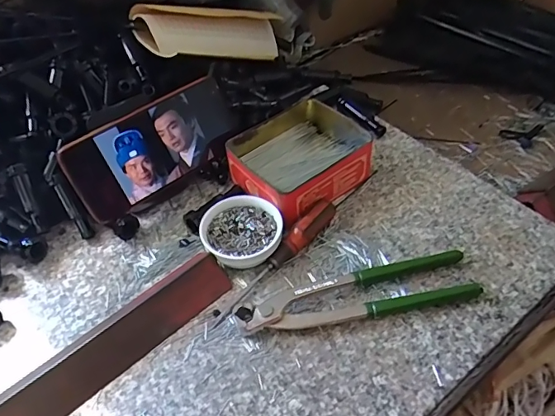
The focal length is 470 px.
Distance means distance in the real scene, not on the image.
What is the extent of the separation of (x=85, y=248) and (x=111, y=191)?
6.3 cm

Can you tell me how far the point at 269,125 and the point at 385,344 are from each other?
9.88 inches

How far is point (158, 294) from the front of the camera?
37.8 cm

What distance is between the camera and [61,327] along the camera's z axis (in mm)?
392

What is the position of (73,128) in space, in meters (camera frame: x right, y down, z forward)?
(-0.202, -0.079, 0.463)

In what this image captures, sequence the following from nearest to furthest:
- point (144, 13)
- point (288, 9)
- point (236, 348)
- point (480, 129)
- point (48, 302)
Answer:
point (236, 348), point (48, 302), point (144, 13), point (480, 129), point (288, 9)

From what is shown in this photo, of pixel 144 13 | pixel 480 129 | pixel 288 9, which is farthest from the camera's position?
pixel 288 9

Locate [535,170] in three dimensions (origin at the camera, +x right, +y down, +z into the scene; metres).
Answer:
(0.287, -0.042, 0.519)

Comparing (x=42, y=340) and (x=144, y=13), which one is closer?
(x=42, y=340)

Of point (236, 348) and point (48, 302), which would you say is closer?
point (236, 348)

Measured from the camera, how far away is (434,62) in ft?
2.215

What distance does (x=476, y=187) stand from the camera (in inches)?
18.53

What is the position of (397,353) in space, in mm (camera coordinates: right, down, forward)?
(92, 112, 357)

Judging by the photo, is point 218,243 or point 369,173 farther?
point 369,173

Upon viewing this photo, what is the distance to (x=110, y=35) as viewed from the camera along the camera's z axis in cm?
51.7

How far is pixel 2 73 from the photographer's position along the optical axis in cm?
44.7

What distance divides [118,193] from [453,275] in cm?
31.0

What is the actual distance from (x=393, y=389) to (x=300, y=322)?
8.3 cm

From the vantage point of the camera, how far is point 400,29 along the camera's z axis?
0.700 metres

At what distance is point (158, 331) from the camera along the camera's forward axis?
37.5cm

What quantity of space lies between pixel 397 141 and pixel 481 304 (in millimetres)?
215

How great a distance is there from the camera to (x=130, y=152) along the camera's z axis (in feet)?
1.431

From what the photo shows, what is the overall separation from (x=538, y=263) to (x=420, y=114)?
10.41 inches
